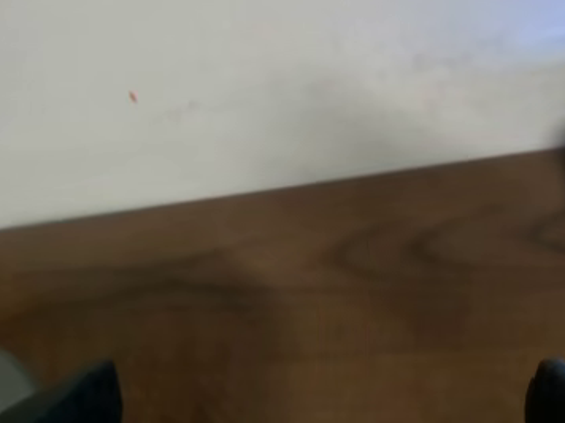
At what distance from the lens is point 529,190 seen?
1.711ft

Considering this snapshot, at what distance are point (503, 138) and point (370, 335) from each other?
0.255m

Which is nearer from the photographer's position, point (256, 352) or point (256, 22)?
point (256, 22)

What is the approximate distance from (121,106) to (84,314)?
239mm

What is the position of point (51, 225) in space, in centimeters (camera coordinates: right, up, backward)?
(-30.0, -1.9, -69.6)

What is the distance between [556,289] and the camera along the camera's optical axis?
45.6 cm

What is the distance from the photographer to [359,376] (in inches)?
18.31

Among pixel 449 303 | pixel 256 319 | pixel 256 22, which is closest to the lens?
pixel 256 22

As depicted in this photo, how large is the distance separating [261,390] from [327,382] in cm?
6.4

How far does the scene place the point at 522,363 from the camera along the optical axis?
429mm

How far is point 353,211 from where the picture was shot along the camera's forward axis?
572mm

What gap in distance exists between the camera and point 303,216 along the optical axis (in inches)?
23.15

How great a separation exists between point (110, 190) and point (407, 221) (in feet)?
1.171

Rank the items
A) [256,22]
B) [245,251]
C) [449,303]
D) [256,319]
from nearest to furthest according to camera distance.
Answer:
[256,22], [449,303], [256,319], [245,251]

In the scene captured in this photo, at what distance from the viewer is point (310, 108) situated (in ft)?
1.697

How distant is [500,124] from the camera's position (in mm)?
520

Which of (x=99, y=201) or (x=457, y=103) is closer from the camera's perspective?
(x=457, y=103)

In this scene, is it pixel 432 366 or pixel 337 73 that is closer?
pixel 432 366

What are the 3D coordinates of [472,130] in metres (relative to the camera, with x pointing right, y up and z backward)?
(0.201, 0.085, -0.530)

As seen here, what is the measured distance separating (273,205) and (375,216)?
0.123m

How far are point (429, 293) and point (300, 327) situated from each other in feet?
0.425

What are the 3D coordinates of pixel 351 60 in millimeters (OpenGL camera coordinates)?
(64, 138, -467)

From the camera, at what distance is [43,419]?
0.076m
